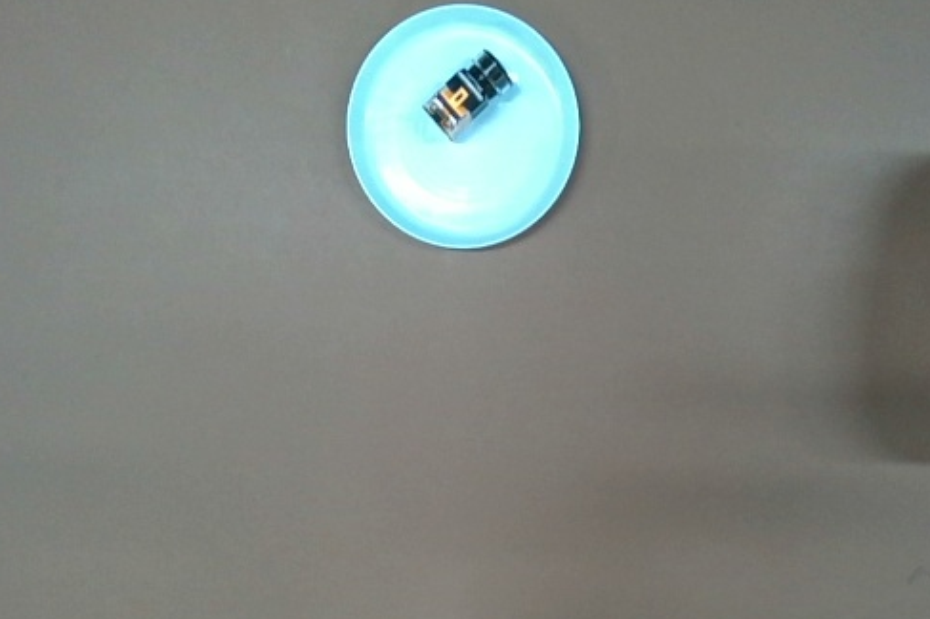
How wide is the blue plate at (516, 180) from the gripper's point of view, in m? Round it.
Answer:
0.19 meters
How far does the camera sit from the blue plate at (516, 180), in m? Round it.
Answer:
Somewhere near 0.61 meters.
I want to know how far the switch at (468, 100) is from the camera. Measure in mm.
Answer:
Roughly 564 millimeters.
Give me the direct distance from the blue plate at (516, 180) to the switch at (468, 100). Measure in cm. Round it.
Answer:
About 7 centimeters.
